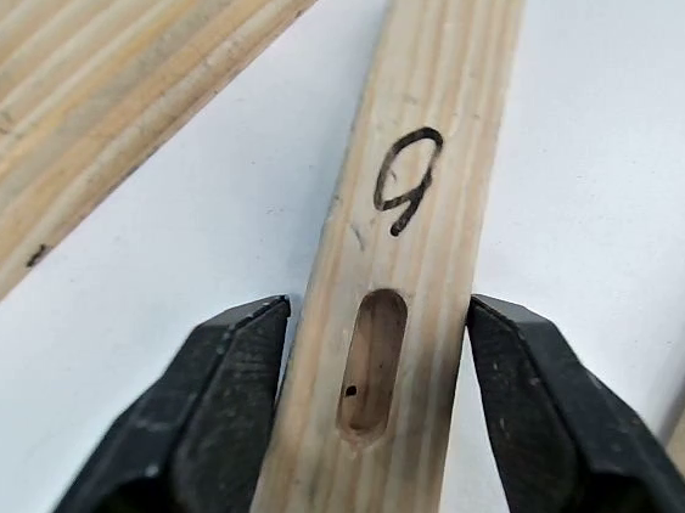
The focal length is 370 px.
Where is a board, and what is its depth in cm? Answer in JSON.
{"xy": [347, 494], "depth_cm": 8.0}
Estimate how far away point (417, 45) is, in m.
0.108
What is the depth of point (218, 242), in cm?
10.7
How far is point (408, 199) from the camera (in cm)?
9.6
